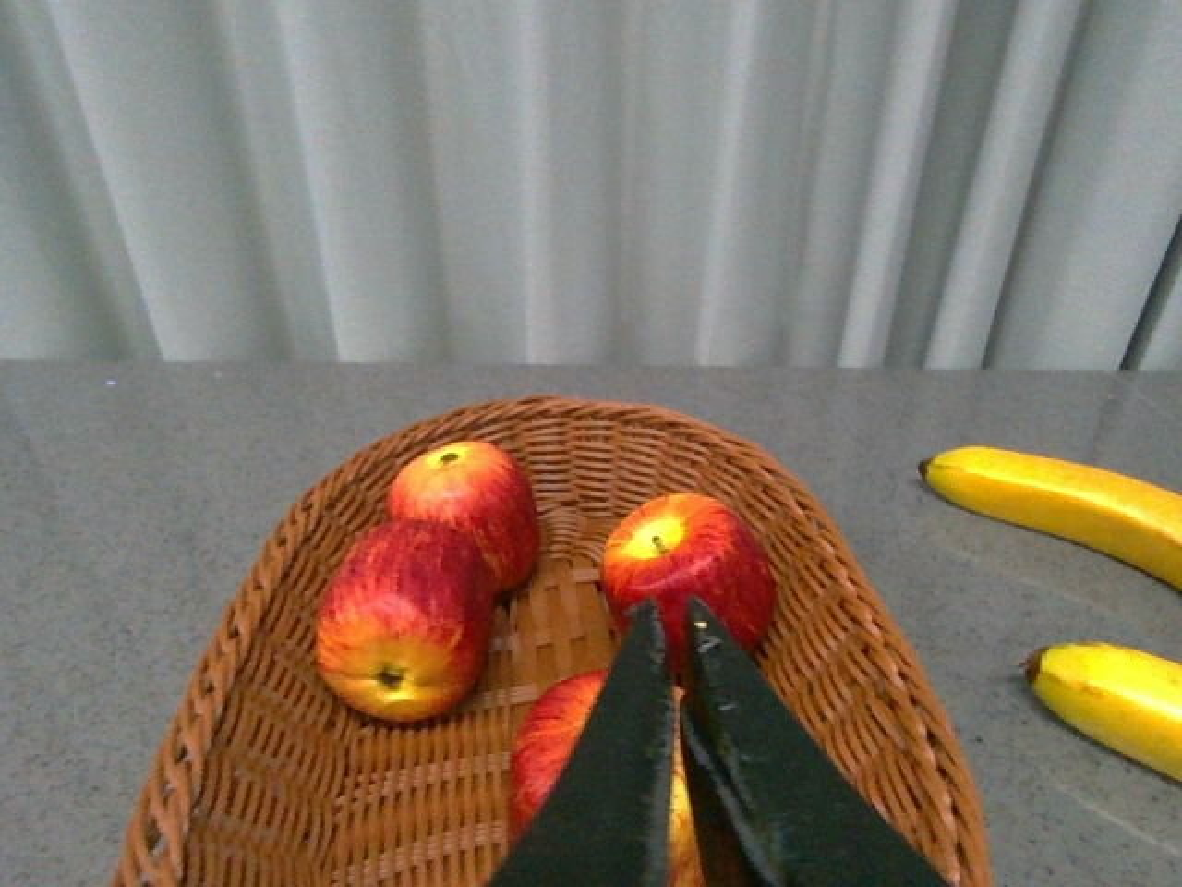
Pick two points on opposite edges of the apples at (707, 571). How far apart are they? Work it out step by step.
Physical span ≈ 6.5 cm
Opposite edges: (611, 609), (764, 550)
Span in pixels = √((764 - 611)² + (609 - 550)²) = 164 px
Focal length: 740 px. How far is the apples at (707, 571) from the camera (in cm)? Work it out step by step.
Distance from the camera = focal length · physical span / span in pixels = 740 · 6.5 / 164 = 29.3 cm
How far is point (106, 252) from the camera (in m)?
0.625
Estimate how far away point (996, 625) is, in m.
0.357
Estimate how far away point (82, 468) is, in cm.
47.9
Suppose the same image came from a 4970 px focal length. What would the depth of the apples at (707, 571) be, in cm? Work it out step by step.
Distance from the camera = focal length · physical span / span in pixels = 4970 · 6.5 / 164 = 197.0 cm
